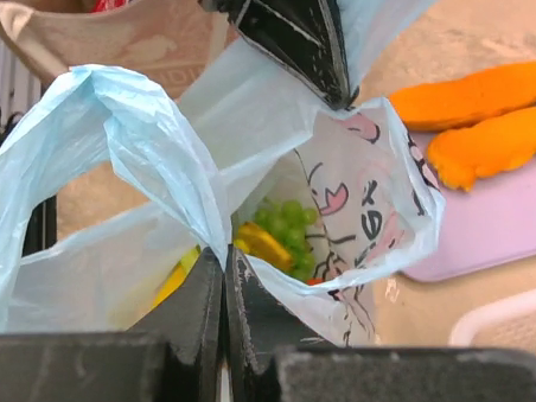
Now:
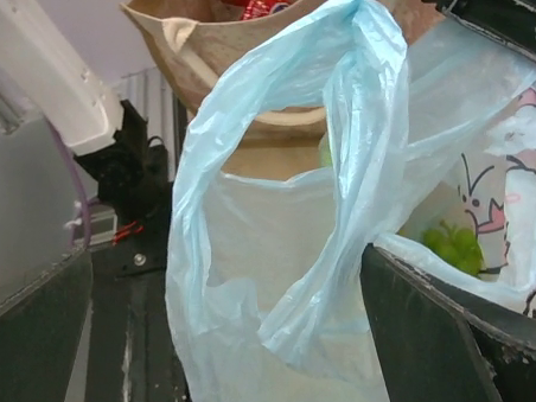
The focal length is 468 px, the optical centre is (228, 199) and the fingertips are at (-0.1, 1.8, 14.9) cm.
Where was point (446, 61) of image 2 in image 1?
[252, 76]
